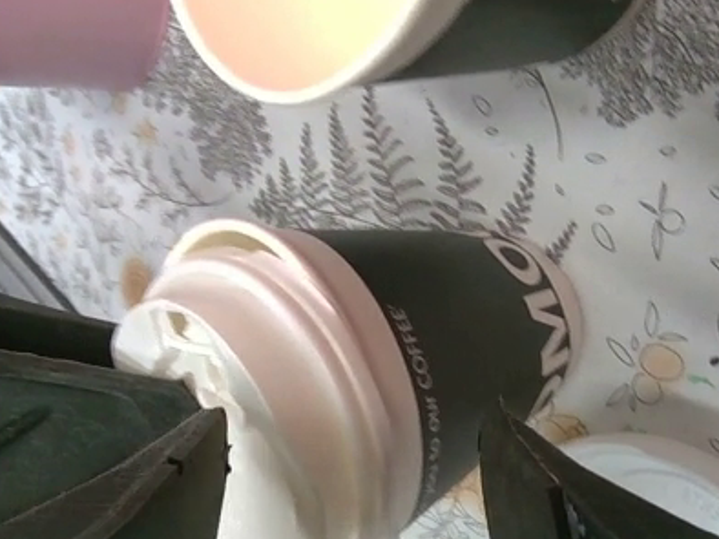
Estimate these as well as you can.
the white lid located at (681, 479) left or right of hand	right
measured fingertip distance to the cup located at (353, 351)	0.017 m
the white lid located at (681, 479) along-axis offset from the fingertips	0.017 m
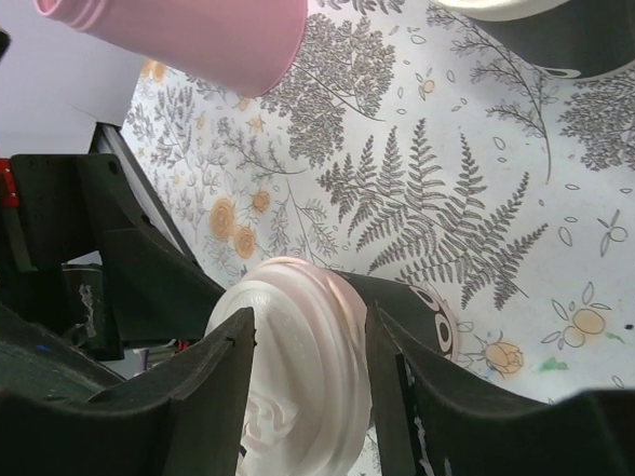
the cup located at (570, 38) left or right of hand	right
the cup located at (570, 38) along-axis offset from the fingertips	0.075 m
